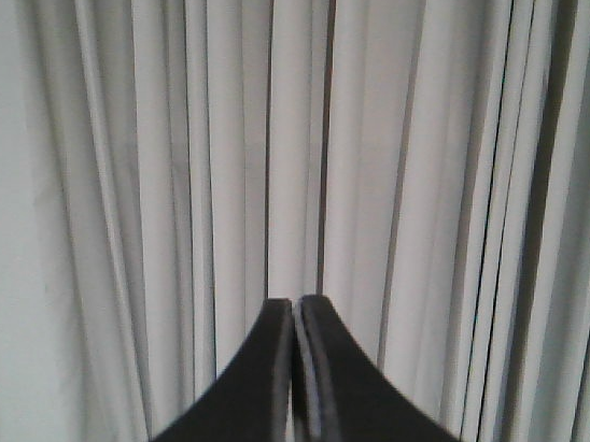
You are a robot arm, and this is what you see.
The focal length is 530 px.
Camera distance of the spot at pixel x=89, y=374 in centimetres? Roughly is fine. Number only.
103
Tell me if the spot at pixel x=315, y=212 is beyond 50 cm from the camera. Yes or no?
yes
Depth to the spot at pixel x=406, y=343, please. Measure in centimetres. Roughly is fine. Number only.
109
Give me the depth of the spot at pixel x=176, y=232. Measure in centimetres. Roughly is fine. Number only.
104
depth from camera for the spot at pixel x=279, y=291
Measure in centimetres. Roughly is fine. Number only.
106
